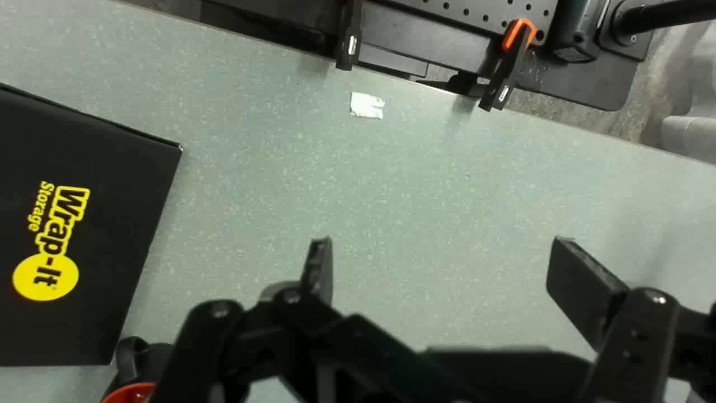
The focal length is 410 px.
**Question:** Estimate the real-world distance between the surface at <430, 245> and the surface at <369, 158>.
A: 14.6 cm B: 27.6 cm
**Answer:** A: 14.6 cm

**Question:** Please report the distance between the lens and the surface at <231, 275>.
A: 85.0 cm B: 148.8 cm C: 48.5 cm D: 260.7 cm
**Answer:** C: 48.5 cm

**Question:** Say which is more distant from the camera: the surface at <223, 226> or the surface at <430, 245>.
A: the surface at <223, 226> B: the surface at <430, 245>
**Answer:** B: the surface at <430, 245>

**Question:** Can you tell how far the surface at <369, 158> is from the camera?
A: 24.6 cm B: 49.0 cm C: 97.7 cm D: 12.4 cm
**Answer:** B: 49.0 cm

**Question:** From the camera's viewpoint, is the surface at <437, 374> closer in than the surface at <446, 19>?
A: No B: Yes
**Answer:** B: Yes

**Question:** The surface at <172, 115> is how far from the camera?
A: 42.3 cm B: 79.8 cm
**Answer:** A: 42.3 cm

